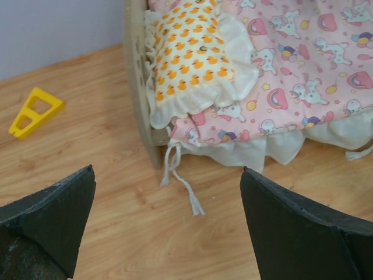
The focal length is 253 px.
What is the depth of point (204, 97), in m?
0.375
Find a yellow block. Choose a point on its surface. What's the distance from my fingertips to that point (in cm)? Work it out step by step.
Where the fingertips would meet: at (167, 172), depth ≈ 14.9 cm
Yellow block: at (35, 112), depth ≈ 58.3 cm
Forward = object depth - fingertip depth = 58.3 - 14.9 = 43.4 cm
Right of the fingertips ≈ -31.2 cm
Down from the fingertips ≈ -8.7 cm
Total distance = sqrt(forward^2 + right^2 + down^2) = sqrt(43.4^2 + (-31.2)^2 + (-8.7)^2) = 54.2 cm
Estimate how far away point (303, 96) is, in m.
0.373
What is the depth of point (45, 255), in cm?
8.8
